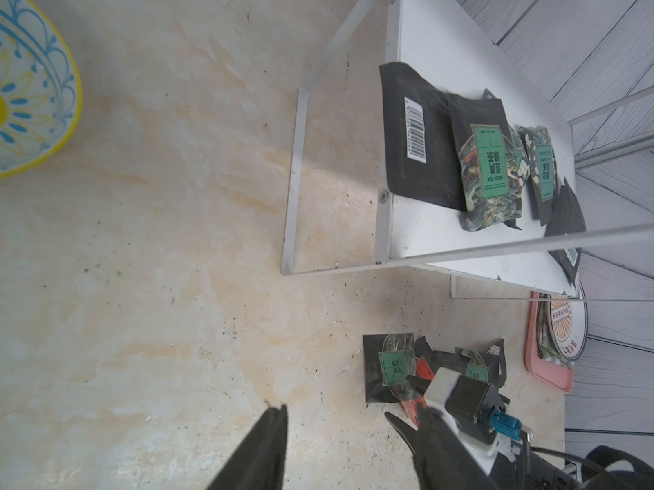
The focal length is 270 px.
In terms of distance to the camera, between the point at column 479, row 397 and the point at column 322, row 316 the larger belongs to the point at column 322, row 316.
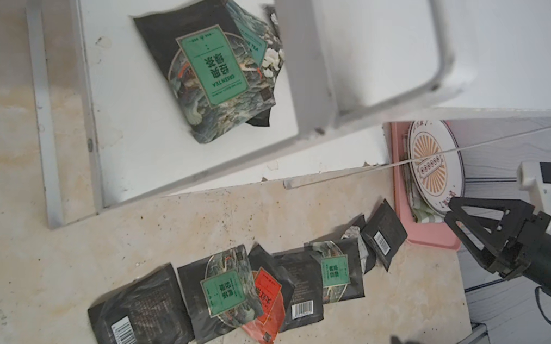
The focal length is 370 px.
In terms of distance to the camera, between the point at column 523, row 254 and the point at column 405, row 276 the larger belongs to the point at column 405, row 276.
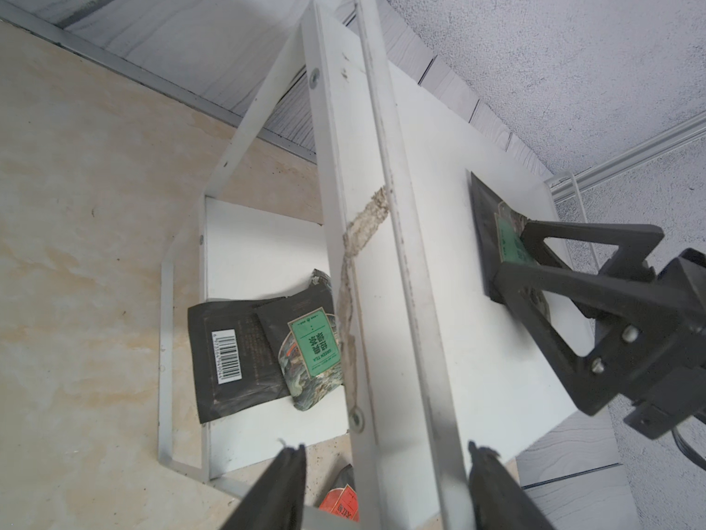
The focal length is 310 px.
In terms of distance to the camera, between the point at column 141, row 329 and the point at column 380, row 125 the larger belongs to the point at column 141, row 329.
